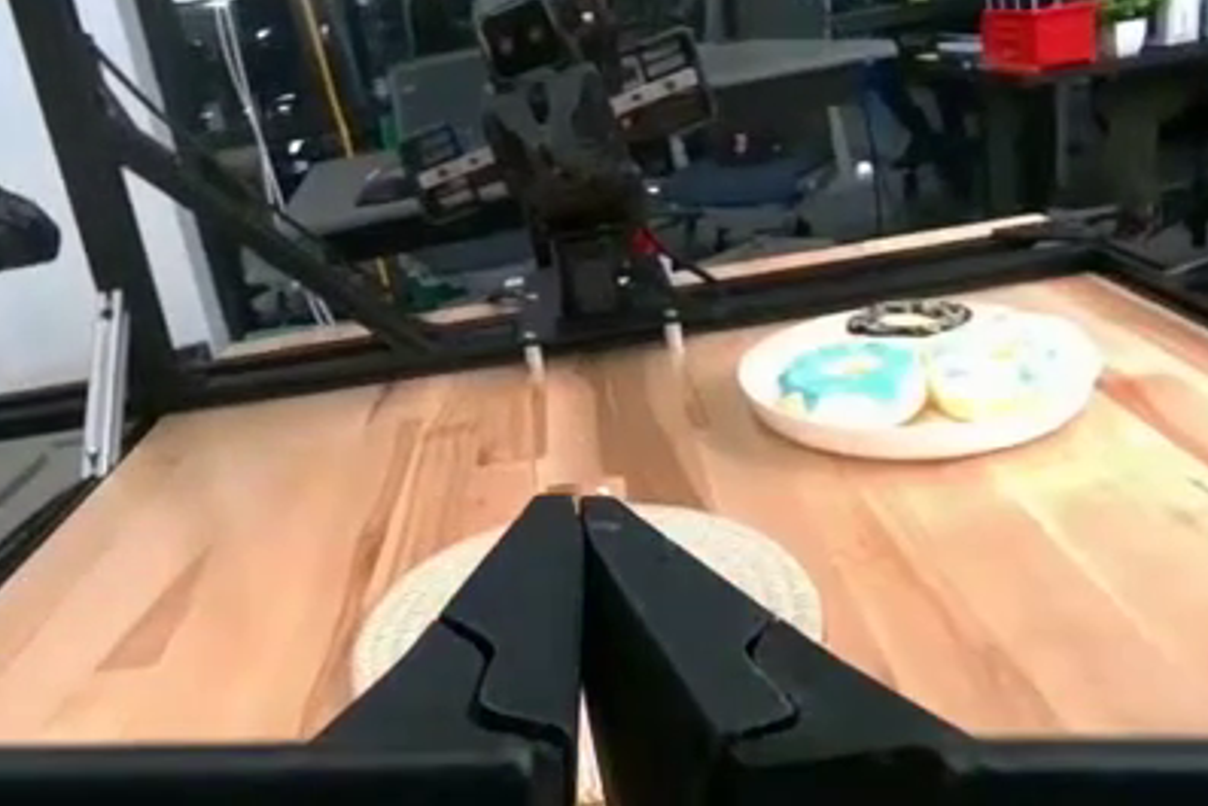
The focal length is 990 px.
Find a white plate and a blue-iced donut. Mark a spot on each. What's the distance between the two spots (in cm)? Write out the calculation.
White plate: at (938, 439), depth ≈ 49.7 cm
Blue-iced donut: at (850, 381), depth ≈ 53.7 cm
Offset in the image plane ≈ 4.2 cm
Depth offset = 53.7 - 49.7 = 4.0 cm
Straight-line distance = sqrt(offset in the image plane^2 + depth offset^2) = sqrt(4.2^2 + 4.0^2) = 5.8 cm
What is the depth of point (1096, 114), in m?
2.592
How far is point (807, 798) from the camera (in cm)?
4.8
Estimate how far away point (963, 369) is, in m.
0.527
